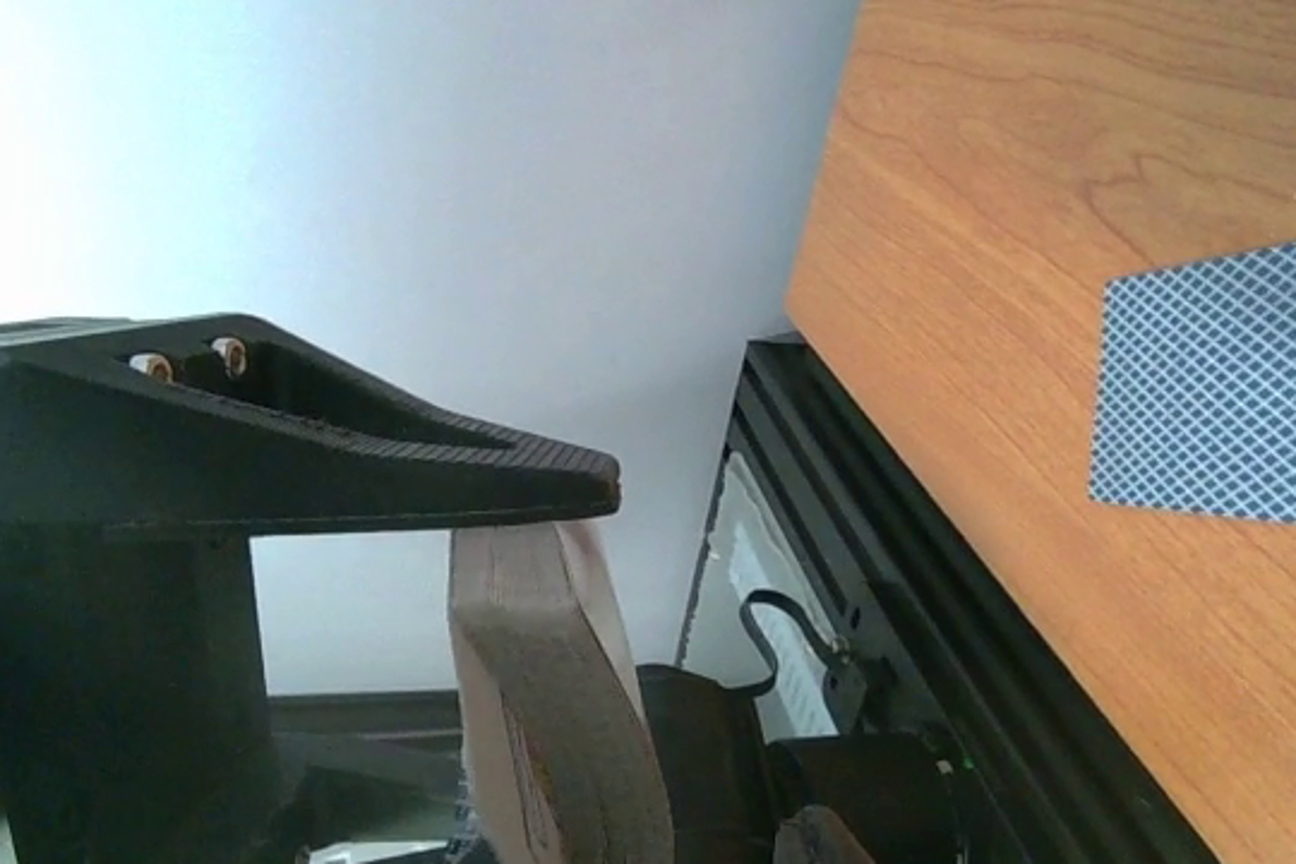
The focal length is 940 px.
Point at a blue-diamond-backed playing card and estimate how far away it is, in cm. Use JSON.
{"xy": [1251, 363], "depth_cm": 21.7}
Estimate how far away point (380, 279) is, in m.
0.489
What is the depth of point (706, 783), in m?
0.276
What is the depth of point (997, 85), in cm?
31.2
